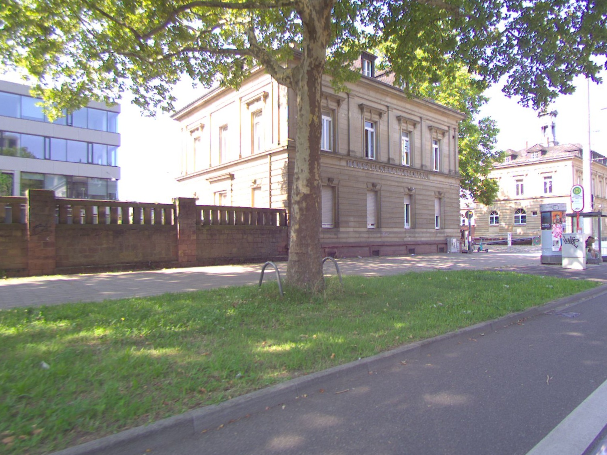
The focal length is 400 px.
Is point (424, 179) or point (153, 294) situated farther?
point (424, 179)

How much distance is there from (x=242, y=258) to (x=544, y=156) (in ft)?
152

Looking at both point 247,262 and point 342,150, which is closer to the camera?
point 247,262

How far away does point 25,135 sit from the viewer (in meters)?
40.6

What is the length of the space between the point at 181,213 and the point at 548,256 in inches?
654

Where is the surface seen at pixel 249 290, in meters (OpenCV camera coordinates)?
(-1.09, 1.22, 8.07)

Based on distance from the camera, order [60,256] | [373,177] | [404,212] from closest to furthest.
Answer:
[60,256] < [373,177] < [404,212]

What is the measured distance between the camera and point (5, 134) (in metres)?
41.5

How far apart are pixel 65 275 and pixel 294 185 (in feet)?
27.9

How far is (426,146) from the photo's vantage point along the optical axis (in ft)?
86.0

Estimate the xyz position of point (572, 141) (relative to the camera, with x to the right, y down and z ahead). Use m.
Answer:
(34.43, -10.64, 50.77)

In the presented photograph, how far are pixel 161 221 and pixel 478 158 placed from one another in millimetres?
32639

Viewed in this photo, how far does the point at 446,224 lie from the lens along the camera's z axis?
1081 inches

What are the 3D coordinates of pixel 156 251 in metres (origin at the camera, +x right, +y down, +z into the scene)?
(-5.40, 0.86, 14.73)

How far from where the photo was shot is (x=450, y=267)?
15.6 meters

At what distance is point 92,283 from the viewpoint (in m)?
10.5

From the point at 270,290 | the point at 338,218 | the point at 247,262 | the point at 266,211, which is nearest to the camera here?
the point at 270,290

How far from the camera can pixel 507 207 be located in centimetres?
5268

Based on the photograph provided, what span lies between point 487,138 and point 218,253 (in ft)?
99.1

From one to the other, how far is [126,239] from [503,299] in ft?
39.2

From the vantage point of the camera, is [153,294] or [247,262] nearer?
[153,294]

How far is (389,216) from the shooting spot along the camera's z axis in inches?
922

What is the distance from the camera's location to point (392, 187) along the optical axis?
77.6ft
